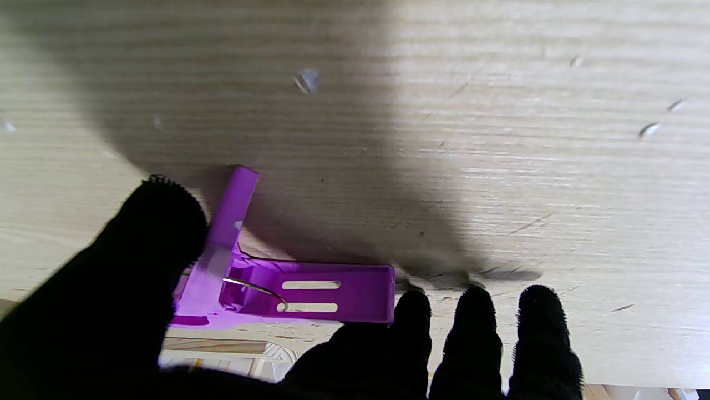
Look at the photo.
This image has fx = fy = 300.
Any idea how far point x=61, y=71 is from point x=426, y=28? (Unit: centimeters) Number only. -> 8.4
Camera distance of point x=233, y=38? (Unit: centimeters) Number only. -> 6.0
Say the depth of point x=624, y=194. (Unit: centimeters) Number only. -> 9.0
Does point x=260, y=61 fall at a range of less than 10 cm from the camera? -> yes
Quick one: depth of point x=426, y=28? (Unit: centimeters) Number only. -> 5.6
how far away is point x=439, y=184 from the camera in this shot
(Unit: centimeters) Number only. -> 9.4
In this picture, how far from the camera is point x=503, y=283? (Unit: centimeters) Number only. -> 15.3
Less than 5 cm from the camera: is that where point x=61, y=71 is? -> no
